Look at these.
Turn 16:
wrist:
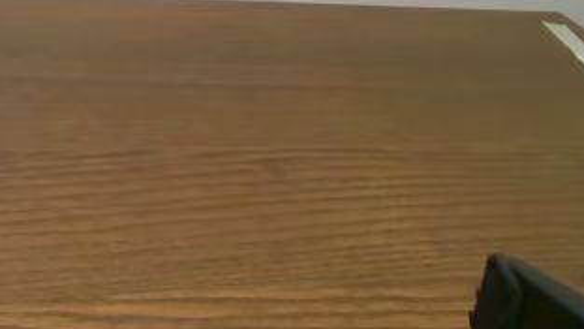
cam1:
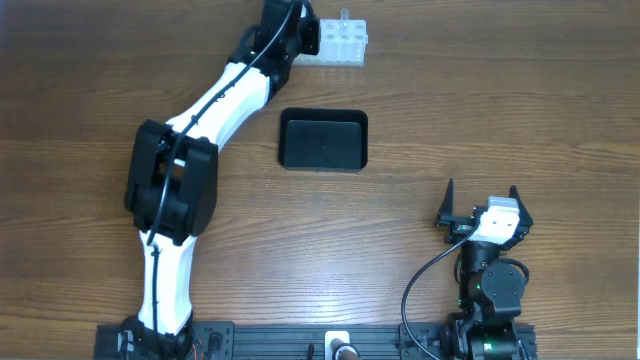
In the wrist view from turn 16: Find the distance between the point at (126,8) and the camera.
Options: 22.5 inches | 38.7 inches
22.5 inches

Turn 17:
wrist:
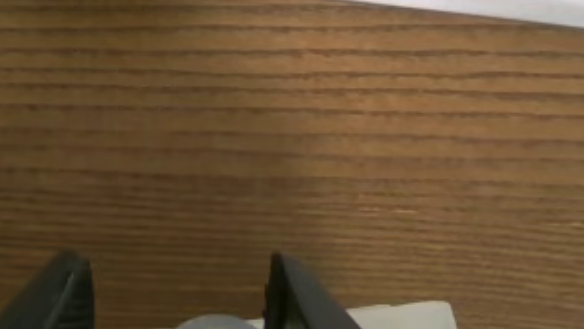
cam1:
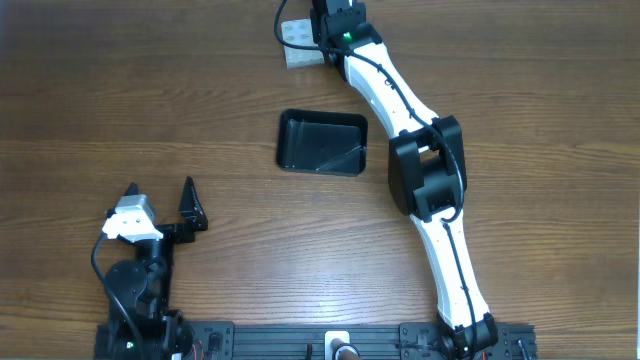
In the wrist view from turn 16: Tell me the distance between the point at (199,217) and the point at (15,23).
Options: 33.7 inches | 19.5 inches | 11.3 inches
11.3 inches

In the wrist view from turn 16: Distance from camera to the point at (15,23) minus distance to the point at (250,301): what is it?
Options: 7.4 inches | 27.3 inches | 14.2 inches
7.4 inches

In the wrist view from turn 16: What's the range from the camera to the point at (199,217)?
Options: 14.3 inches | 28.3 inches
14.3 inches

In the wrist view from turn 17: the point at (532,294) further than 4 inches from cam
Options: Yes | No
Yes

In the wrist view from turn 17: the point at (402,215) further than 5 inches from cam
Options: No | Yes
Yes

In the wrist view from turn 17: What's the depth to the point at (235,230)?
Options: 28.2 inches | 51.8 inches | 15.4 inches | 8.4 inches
8.4 inches

